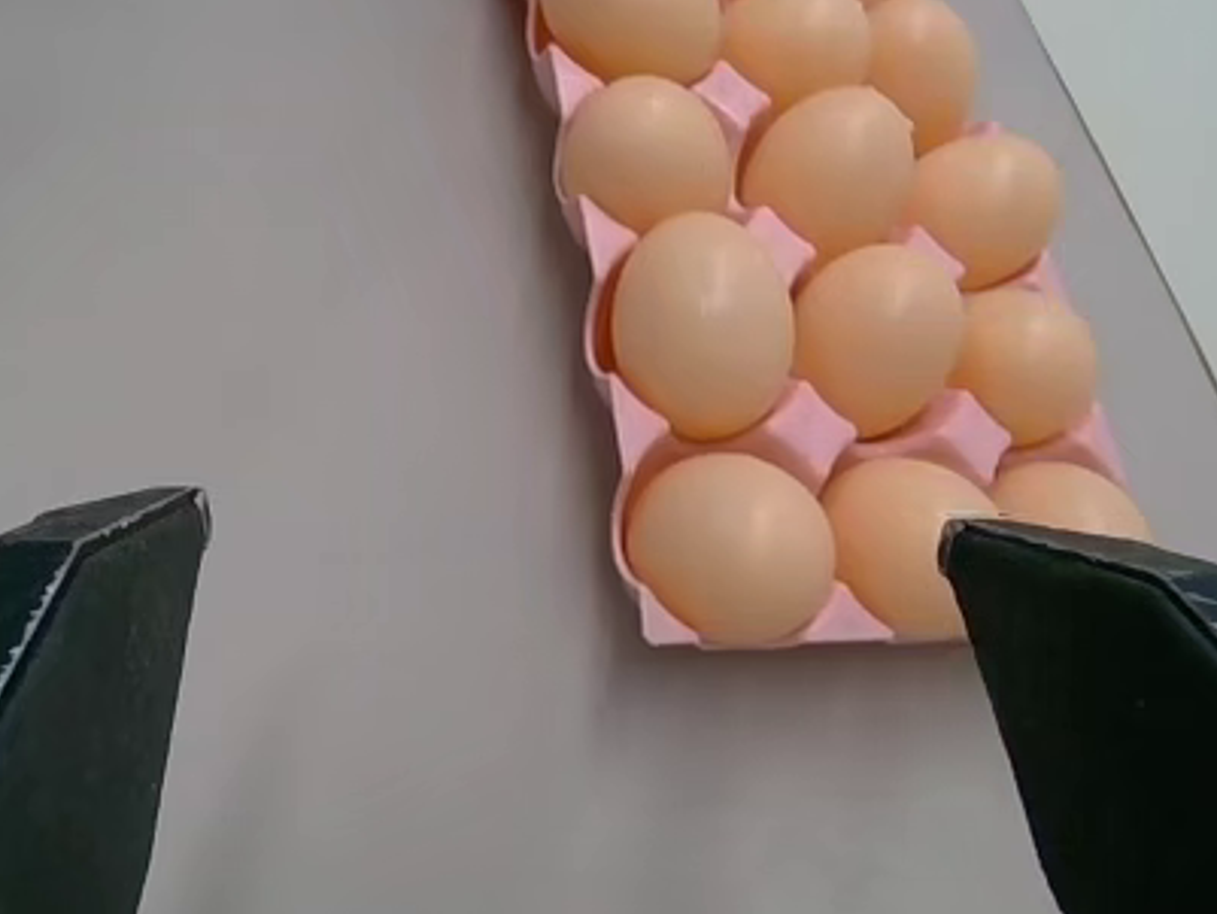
**Do you know how wide the pale tan-orange egg @ (x=732, y=551) is?
A) 40 mm B) 19 mm**
A) 40 mm

**Depth check: which is nearer the camera, the pale tan-orange egg @ (x=732, y=551) or the egg carton?
A) the pale tan-orange egg B) the egg carton**
A) the pale tan-orange egg

